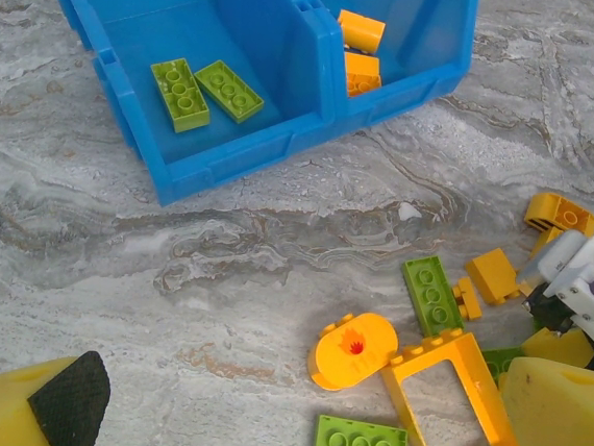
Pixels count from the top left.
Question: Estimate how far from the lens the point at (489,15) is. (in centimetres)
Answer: Close to 51.3 cm.

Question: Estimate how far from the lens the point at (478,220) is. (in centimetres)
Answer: Close to 38.2 cm.

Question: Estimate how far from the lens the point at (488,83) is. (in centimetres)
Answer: Close to 46.0 cm.

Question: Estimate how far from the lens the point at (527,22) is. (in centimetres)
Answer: Close to 51.9 cm.

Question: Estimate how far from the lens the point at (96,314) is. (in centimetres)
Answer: Close to 29.7 cm.

